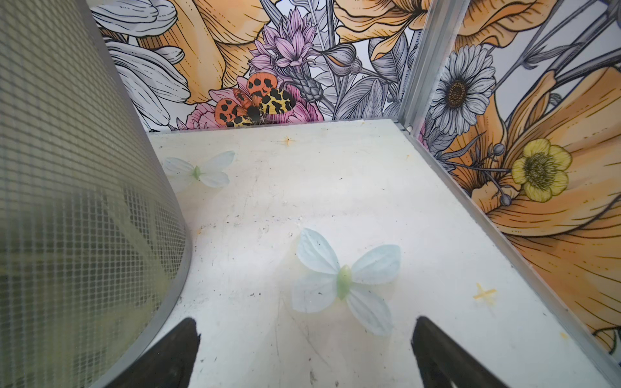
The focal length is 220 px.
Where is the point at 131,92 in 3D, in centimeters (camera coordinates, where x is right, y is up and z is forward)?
(-29.7, 17.6, 37.3)

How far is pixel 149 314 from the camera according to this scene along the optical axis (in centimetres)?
17.4

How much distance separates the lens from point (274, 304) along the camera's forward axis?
0.632 feet

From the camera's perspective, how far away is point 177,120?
0.41 m

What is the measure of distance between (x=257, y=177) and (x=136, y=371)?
257 mm

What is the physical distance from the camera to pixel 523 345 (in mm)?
173

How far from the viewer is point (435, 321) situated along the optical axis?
7.25 inches

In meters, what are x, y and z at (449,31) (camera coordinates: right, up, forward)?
(0.228, 0.252, 0.343)

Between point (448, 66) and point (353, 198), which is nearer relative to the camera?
point (353, 198)

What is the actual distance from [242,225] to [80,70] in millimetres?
168

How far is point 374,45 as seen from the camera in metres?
0.37

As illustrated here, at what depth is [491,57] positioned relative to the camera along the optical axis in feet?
0.94

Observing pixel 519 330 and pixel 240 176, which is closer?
pixel 519 330

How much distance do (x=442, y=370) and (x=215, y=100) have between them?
45.1cm

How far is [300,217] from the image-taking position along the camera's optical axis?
0.849ft

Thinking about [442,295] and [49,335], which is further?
[442,295]

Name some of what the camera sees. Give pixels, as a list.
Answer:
- bin wall [83,202]

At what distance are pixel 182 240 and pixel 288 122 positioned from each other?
1.007 feet
